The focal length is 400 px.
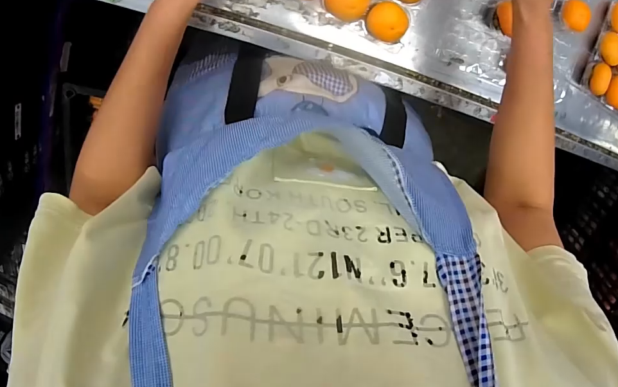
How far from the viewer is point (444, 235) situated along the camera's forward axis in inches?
8.60

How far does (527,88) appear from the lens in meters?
0.33

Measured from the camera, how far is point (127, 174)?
0.31 metres

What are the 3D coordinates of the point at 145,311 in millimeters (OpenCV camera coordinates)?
(-81, 62, 182)

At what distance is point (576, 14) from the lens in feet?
1.31

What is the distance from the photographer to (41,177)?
800 millimetres

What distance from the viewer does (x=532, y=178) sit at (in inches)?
13.67

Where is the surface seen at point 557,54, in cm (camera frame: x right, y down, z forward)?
(36.2, -18.5, 46.4)

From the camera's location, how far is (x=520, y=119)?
0.34 meters

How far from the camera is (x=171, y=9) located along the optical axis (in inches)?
11.62

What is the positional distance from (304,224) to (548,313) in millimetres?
180

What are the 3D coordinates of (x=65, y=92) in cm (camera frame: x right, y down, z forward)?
(-51.7, -18.8, 70.4)

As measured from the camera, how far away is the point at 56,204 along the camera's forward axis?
9.86 inches
